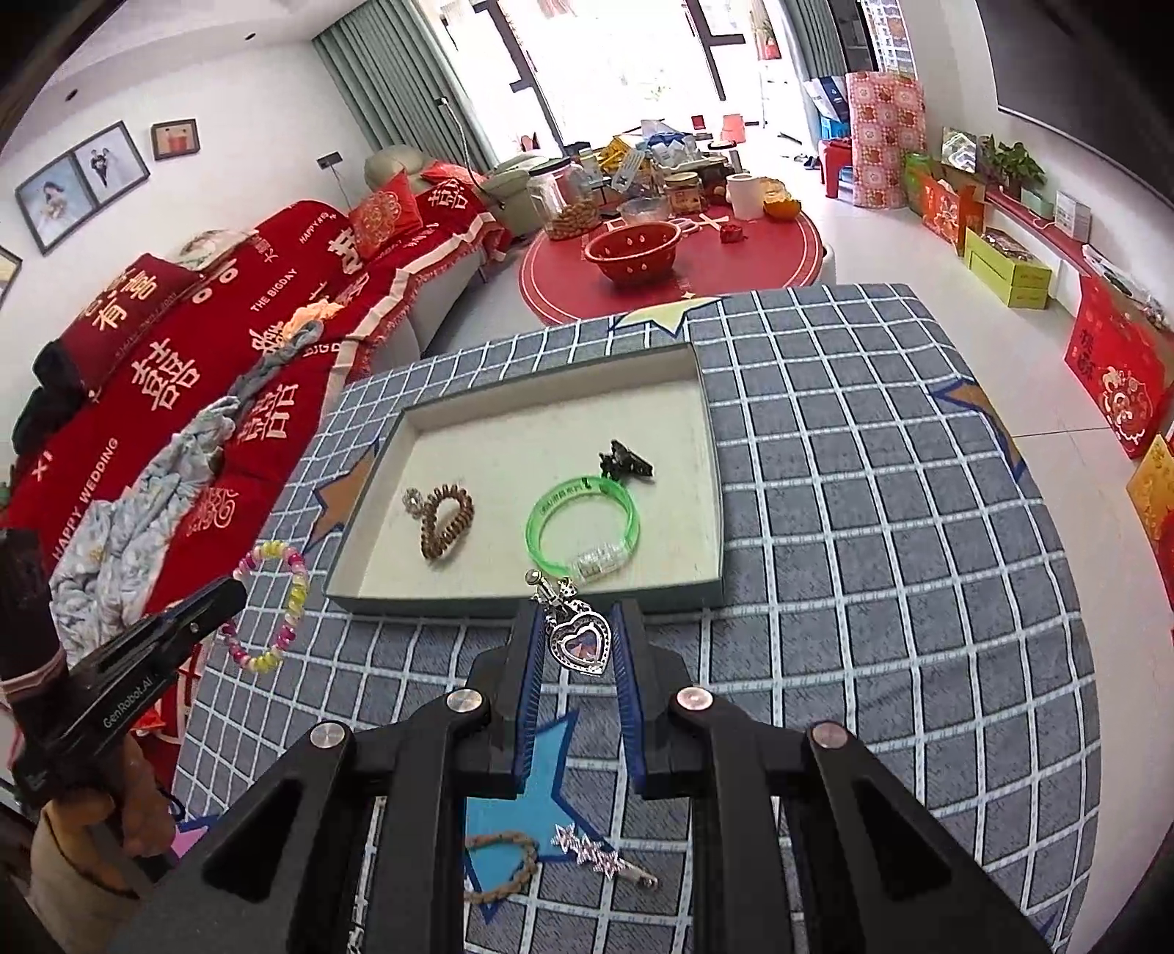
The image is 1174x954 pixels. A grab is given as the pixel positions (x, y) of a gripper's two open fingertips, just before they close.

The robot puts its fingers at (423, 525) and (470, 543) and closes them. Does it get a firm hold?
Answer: Yes

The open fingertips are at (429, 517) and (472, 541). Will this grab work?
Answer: Yes

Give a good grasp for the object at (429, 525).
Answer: [[406, 558], [495, 498]]

